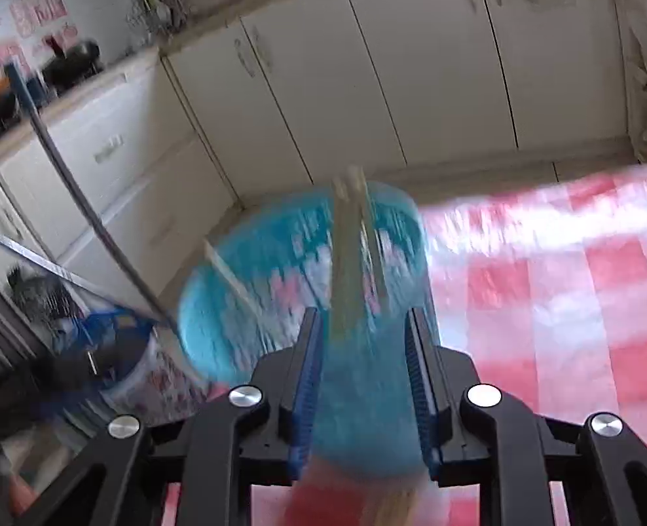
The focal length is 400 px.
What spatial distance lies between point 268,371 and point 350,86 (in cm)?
118.8

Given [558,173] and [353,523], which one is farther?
[558,173]

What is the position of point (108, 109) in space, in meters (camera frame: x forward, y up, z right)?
(1.075, 0.459, -0.694)

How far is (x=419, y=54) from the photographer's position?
99.4 cm

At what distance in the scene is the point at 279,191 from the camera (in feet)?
5.045

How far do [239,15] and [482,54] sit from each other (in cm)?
75.1

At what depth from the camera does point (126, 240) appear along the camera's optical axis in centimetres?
115.1

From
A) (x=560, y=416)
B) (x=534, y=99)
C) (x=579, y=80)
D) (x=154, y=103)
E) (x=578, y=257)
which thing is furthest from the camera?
(x=154, y=103)

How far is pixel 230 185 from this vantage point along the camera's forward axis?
1598 millimetres

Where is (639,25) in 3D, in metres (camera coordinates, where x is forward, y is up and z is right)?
(0.623, 0.565, 0.763)

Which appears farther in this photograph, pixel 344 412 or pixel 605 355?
pixel 605 355

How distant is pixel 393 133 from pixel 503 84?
0.384 meters

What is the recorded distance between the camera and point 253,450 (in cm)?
6.9

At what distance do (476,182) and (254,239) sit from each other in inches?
43.22

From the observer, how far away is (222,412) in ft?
0.247

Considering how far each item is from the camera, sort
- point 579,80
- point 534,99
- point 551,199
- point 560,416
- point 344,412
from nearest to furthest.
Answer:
1. point 344,412
2. point 560,416
3. point 551,199
4. point 579,80
5. point 534,99

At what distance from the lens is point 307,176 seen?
1443 mm

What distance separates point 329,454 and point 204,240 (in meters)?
1.354

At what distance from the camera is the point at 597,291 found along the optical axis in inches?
10.63

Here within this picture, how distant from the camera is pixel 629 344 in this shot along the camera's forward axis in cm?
22.5

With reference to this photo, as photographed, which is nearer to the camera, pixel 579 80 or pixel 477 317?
pixel 477 317

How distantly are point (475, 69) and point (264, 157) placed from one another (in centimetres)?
80.8

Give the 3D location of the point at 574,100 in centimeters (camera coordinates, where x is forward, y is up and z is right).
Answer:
(90.9, 45.0, 70.7)
